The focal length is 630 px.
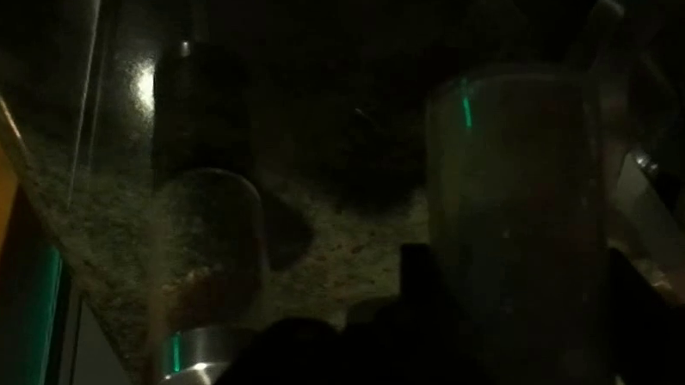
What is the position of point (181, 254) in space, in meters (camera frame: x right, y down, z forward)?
(-0.055, 0.022, 0.224)

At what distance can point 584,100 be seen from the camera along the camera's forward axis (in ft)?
0.469

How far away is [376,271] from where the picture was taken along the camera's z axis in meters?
0.320

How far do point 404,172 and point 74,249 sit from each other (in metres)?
0.142

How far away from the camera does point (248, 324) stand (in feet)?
0.689

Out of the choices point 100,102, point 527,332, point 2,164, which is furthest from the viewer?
point 2,164

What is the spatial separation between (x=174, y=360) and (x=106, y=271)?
0.108 metres

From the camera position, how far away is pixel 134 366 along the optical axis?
0.340 m

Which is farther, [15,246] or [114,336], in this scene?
[15,246]

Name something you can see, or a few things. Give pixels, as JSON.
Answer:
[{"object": "glass jar", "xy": [519, 156]}]

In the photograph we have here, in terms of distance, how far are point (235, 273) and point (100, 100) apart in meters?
0.074

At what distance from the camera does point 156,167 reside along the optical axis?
0.814ft

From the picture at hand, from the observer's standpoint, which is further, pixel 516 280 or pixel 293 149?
pixel 293 149

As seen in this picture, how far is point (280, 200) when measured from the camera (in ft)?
0.894

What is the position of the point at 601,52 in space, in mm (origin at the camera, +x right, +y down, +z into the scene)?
(90, -49, 215)

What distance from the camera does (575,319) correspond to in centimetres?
13.0

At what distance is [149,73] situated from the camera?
0.721 ft

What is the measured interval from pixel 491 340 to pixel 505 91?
0.181ft
